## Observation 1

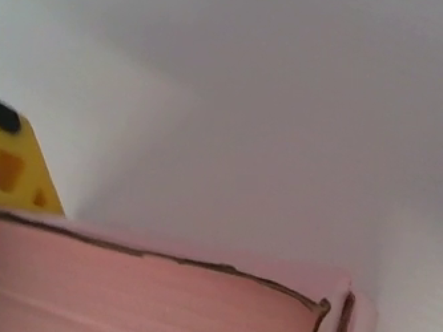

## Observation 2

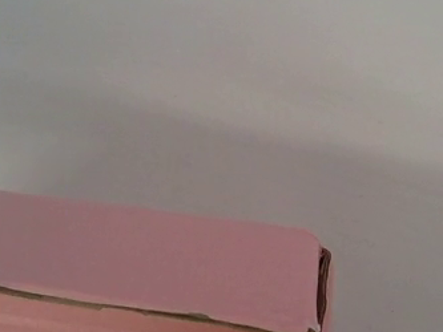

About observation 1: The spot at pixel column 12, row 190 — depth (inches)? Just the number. 5.8
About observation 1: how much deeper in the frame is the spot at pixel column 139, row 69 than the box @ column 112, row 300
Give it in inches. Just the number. 5.5
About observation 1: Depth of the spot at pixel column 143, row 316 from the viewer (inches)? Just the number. 4.4
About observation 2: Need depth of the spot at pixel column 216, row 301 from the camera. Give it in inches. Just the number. 3.4
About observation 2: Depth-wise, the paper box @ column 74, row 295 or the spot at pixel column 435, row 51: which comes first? paper box @ column 74, row 295
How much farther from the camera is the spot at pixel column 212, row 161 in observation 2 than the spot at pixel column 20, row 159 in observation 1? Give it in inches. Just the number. 2.7
